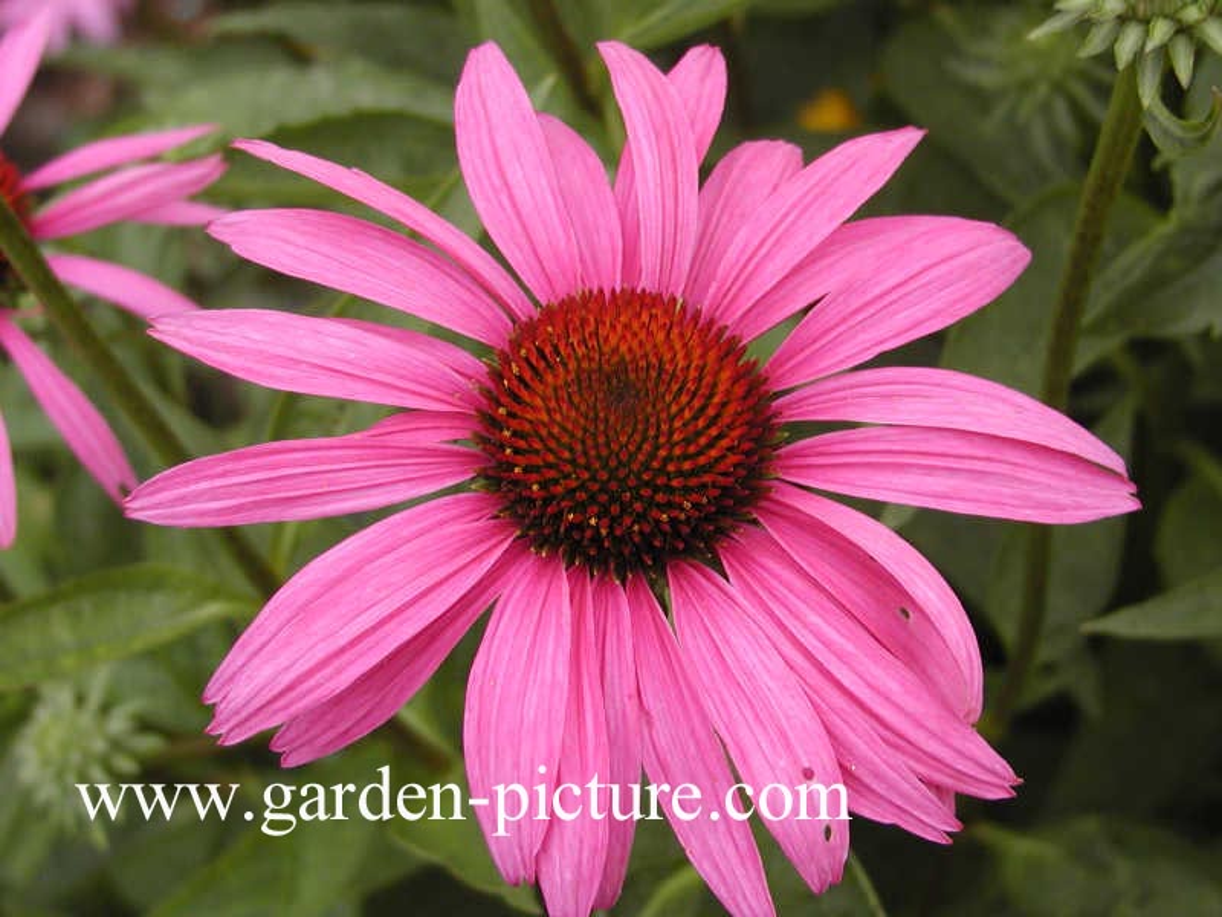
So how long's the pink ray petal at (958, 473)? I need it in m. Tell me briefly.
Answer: Roughly 0.036 m at its longest.
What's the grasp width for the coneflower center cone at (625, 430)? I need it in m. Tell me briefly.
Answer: About 0.031 m, judging by the image.
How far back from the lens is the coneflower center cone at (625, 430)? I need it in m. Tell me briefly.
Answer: It's about 0.235 m away.
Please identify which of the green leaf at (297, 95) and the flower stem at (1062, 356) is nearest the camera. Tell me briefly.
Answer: The closer one is the flower stem.
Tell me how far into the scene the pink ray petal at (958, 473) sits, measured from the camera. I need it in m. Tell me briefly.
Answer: 0.219 m or so.
